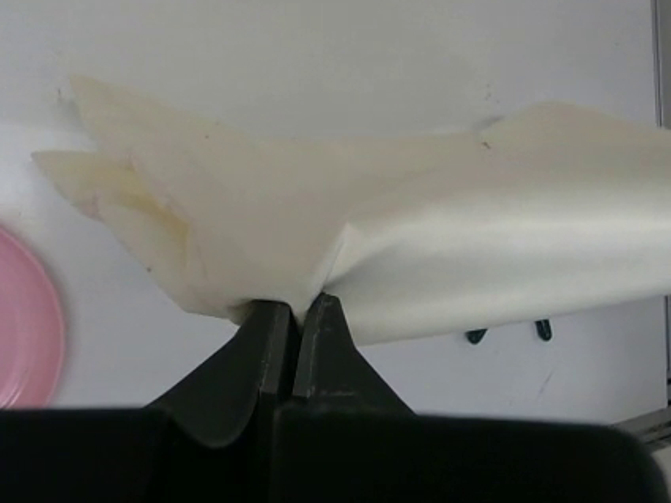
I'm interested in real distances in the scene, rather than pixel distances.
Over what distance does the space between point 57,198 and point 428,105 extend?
36.5cm

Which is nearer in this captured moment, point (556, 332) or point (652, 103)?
point (556, 332)

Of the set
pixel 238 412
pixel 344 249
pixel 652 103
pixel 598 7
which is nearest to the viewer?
pixel 238 412

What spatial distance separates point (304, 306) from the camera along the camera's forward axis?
5.25 inches

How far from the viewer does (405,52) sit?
61.8 centimetres

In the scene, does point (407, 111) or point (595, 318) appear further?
point (595, 318)

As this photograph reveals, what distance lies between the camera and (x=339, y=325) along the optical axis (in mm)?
119

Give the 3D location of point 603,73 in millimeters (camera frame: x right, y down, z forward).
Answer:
(332, -220, 767)

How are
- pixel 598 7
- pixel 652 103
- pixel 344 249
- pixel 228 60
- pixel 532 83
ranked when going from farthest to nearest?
pixel 652 103, pixel 598 7, pixel 532 83, pixel 228 60, pixel 344 249

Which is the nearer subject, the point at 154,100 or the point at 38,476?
the point at 38,476

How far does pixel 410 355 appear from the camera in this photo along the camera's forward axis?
0.631 metres

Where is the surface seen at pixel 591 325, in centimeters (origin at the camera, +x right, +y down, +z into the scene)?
(31.1, 8.9, 76.2)

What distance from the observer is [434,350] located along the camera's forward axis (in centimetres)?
64.6

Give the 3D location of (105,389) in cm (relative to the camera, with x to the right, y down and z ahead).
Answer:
(-18.1, 10.9, 48.5)

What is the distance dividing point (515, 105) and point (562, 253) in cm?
55.6

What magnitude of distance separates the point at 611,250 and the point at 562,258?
0.017 m

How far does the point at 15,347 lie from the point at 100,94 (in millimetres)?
200

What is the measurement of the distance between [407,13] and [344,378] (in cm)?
59.0

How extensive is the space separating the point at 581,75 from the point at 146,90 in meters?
0.523

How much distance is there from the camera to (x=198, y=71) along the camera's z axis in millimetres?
514

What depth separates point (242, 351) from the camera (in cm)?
10.3

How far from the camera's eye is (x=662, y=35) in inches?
34.44

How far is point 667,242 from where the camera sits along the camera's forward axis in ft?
0.623
